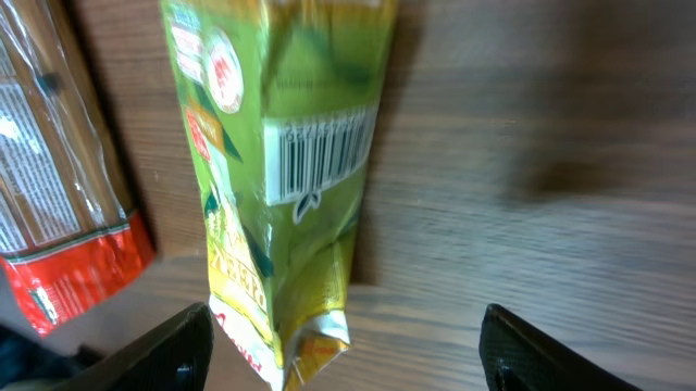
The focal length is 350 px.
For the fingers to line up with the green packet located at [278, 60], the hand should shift 14 mm to the left.
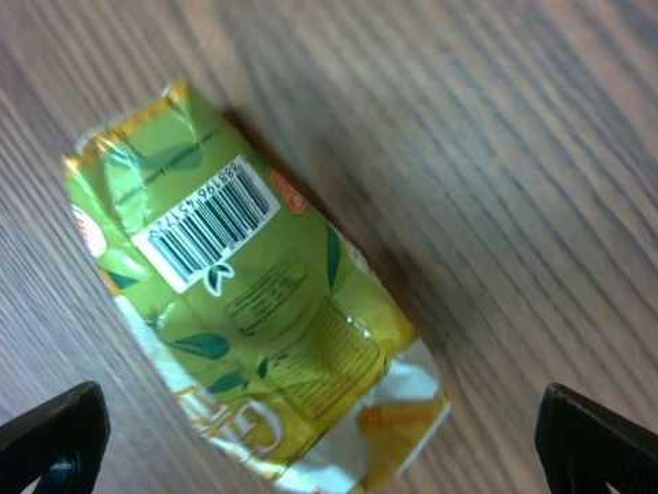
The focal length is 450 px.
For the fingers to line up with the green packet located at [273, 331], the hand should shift 13 mm to the left.
